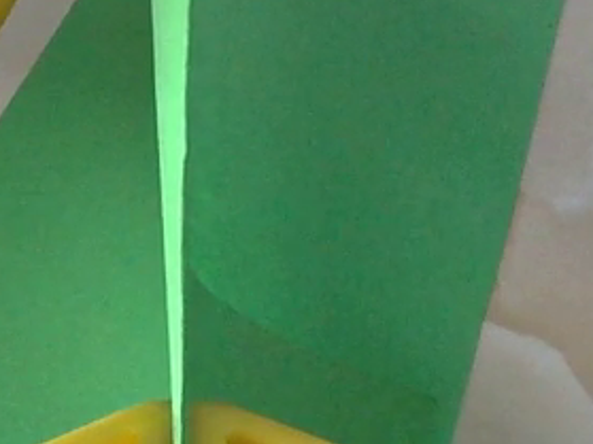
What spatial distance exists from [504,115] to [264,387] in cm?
5.9

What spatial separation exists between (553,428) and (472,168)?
41mm

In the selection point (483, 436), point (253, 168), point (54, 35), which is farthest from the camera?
point (54, 35)

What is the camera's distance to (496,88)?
143 mm

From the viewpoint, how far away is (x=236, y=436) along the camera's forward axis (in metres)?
0.084

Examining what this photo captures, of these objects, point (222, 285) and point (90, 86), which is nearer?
point (222, 285)

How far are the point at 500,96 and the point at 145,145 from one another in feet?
0.203

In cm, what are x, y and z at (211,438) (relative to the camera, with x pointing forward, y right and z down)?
(8.2, -0.8, 2.1)

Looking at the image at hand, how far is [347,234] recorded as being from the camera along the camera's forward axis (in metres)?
0.134

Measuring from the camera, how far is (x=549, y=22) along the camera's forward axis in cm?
14.9

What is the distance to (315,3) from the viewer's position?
156 millimetres

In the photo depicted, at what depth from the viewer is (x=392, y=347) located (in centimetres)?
12.5

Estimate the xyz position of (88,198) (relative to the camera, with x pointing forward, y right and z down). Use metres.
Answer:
(0.147, -0.037, -0.004)

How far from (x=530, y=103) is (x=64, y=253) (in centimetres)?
8.2

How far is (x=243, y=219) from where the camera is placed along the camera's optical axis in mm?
137

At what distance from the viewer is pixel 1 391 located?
131 millimetres

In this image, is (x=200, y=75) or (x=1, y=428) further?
(x=200, y=75)

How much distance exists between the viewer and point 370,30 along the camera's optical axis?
15.2 centimetres

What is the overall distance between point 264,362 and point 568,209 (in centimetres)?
5.1

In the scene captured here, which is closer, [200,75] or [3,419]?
[3,419]

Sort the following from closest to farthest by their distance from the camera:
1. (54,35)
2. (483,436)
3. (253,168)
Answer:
(483,436) → (253,168) → (54,35)

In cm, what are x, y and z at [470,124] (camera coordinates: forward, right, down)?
(14.1, 2.8, -1.6)

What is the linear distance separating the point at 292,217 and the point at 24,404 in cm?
5.1
